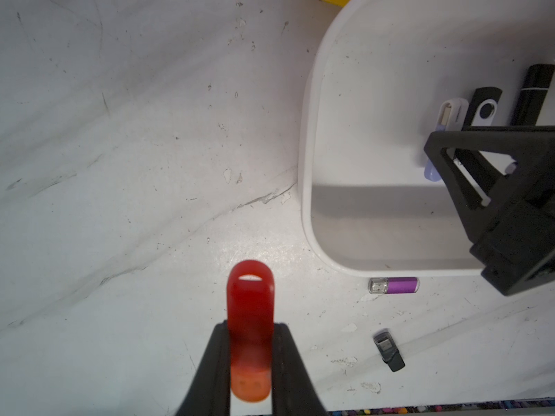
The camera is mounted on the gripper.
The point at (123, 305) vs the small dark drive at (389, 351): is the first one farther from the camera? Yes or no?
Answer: no
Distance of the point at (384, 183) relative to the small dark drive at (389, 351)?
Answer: It's about 189 mm.
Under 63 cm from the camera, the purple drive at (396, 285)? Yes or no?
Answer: yes
